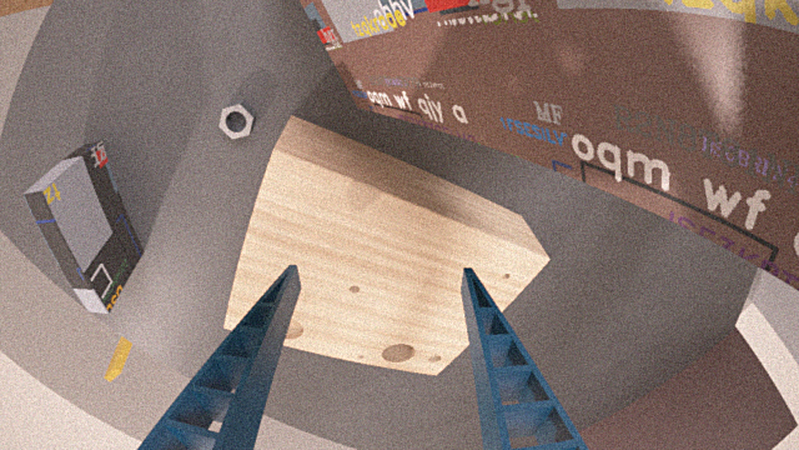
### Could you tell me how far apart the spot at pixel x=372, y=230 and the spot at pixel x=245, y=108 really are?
approx. 8.3 centimetres

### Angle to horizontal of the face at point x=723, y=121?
approx. 68°

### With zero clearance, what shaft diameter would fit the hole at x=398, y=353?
approx. 2.2 centimetres

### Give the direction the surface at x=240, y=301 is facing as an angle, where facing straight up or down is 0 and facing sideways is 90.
approx. 0°

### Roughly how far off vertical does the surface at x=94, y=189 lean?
approx. 0°

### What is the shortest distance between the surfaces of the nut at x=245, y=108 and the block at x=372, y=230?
approx. 1.6 centimetres

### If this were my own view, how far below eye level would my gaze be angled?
approx. 54°

